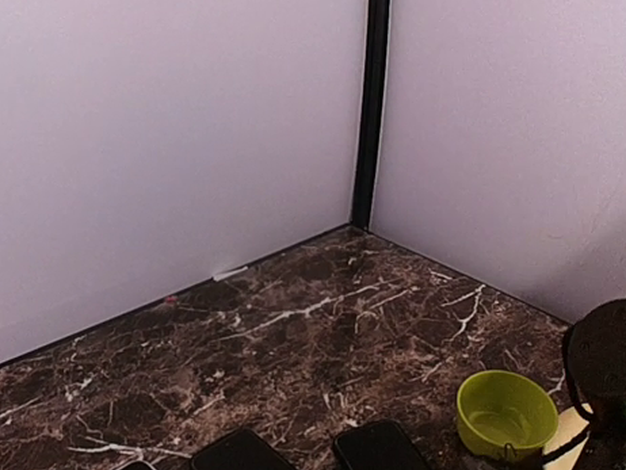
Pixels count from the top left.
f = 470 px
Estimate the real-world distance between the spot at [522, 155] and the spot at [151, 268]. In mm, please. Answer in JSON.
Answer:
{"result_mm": 615}
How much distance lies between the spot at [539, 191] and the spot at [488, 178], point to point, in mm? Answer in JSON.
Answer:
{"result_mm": 98}
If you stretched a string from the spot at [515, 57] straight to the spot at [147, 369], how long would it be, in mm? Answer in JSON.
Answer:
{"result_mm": 710}
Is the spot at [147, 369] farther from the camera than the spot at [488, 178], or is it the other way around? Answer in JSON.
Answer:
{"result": "spot at [488, 178]"}
